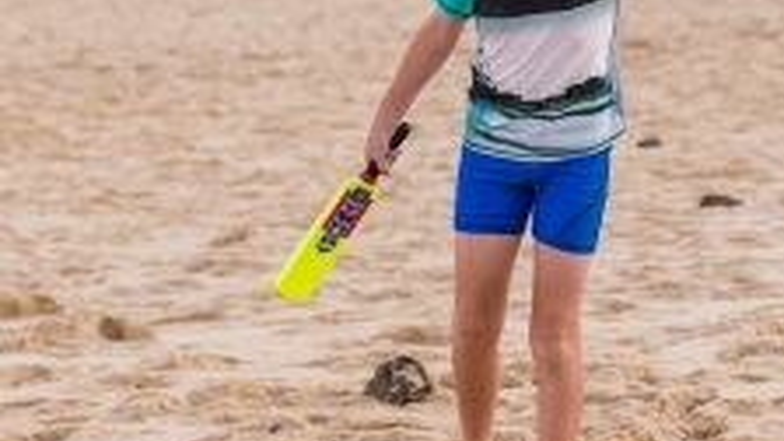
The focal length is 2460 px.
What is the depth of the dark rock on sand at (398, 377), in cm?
677.0
